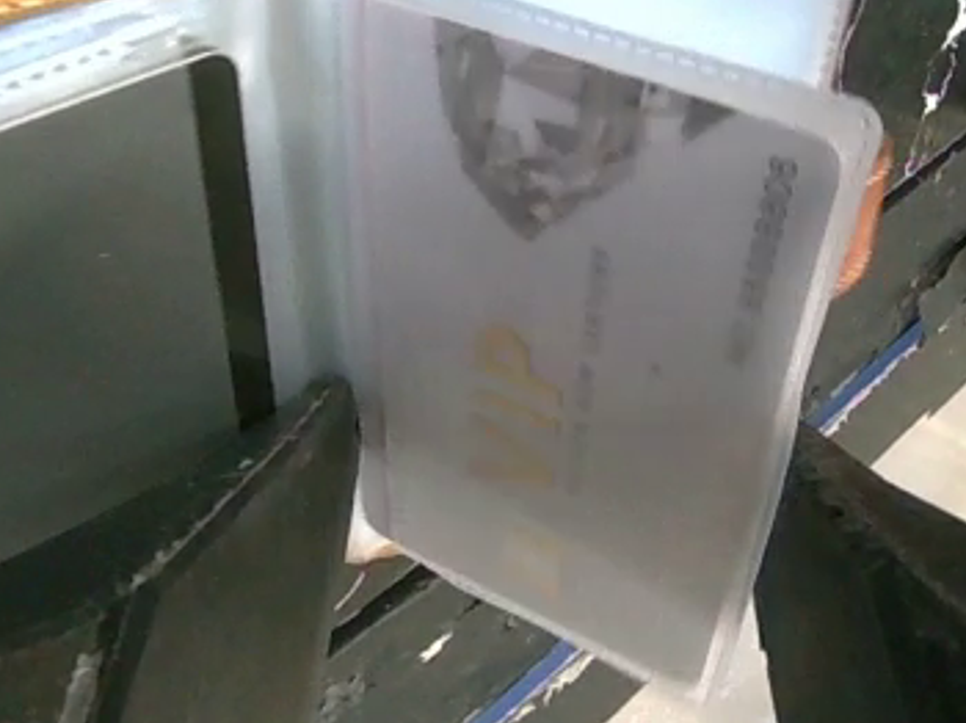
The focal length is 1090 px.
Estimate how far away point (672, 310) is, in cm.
10.8
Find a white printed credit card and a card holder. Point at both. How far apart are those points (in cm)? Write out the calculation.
White printed credit card: pixel (603, 224), depth ≈ 10.6 cm
Card holder: pixel (6, 266), depth ≈ 9.7 cm
Offset across the image ≈ 5.4 cm
Depth offset = 10.6 − 9.7 = 0.9 cm
Total distance = √(offset across the image² + depth offset²) = √(5.4² + 0.9²) = 5.5 cm
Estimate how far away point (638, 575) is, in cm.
13.2
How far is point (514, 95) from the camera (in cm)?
10.2
